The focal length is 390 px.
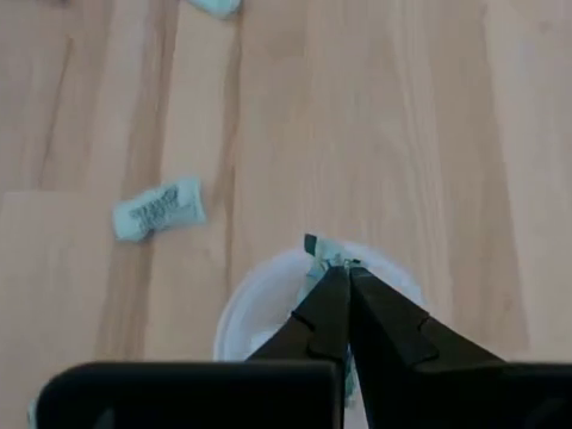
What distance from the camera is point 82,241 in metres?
0.25

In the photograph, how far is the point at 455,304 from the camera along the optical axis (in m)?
0.24

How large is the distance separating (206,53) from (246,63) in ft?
0.10

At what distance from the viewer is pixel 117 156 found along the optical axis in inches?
10.43

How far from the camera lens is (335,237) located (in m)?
0.25

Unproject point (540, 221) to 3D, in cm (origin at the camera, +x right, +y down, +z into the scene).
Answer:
(17.8, 0.5, 25.8)

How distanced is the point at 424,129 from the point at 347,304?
0.738 ft

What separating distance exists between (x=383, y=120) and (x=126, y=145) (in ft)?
0.58

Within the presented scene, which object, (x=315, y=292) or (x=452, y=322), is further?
(x=452, y=322)

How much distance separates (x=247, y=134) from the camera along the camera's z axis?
0.27m

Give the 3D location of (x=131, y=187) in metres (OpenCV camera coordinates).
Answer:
(-0.101, -0.018, 0.260)

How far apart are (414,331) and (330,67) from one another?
250 mm

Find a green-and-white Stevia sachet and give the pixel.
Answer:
(323, 253)

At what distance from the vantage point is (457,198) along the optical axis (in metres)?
0.26

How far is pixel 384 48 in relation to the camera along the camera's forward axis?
286 mm

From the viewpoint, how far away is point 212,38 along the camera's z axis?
28.3cm

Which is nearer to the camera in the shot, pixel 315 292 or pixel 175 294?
pixel 315 292

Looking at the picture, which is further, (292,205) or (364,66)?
(364,66)
